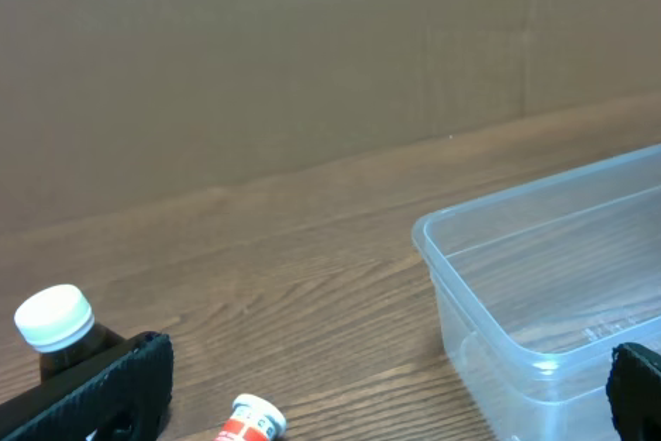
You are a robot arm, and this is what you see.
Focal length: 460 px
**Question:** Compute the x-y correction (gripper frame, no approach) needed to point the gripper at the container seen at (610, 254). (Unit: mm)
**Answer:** 173 mm right; 125 mm down.

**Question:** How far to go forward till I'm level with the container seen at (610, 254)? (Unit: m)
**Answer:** About 0.23 m.

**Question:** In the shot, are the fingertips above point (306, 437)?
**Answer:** Yes.

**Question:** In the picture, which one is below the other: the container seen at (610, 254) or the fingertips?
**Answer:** The fingertips.

